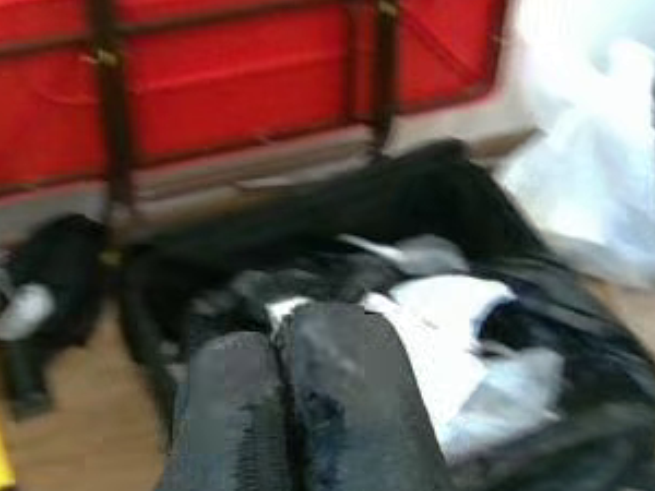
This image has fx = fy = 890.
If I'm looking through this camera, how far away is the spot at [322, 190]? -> 1.068 m.
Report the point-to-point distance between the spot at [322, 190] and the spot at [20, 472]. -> 0.531 m.
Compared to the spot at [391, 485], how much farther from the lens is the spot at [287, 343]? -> 0.022 m.
